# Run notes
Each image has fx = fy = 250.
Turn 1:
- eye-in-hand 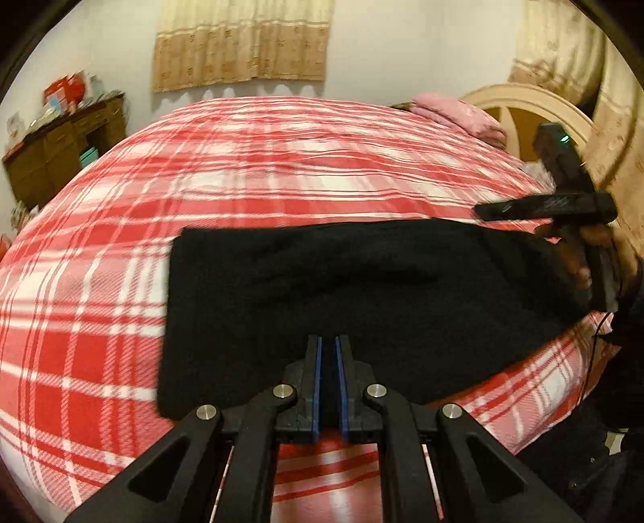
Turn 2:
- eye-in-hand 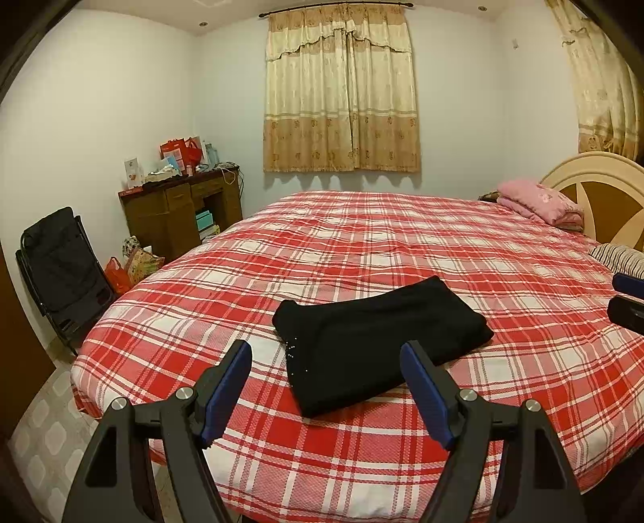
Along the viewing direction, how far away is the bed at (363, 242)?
68.6 cm.
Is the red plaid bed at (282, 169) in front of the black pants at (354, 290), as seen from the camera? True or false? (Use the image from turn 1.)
False.
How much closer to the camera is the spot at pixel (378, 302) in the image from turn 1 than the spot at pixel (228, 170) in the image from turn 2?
201.9 cm.
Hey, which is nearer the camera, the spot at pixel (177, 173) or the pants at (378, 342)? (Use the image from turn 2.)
The pants at (378, 342).
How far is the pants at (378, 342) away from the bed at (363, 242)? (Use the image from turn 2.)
42.9 cm.
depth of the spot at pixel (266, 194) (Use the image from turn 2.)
252.2 cm.
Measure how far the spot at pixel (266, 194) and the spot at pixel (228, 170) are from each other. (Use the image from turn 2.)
51.0 cm.
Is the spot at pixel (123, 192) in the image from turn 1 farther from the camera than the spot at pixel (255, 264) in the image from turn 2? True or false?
False.
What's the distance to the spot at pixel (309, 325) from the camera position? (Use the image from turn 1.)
13.8 cm.
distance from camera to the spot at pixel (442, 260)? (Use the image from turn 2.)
56.8 cm.
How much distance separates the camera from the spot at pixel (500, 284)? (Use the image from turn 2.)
45.1 cm.
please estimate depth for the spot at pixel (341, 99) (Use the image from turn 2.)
186.0 cm.
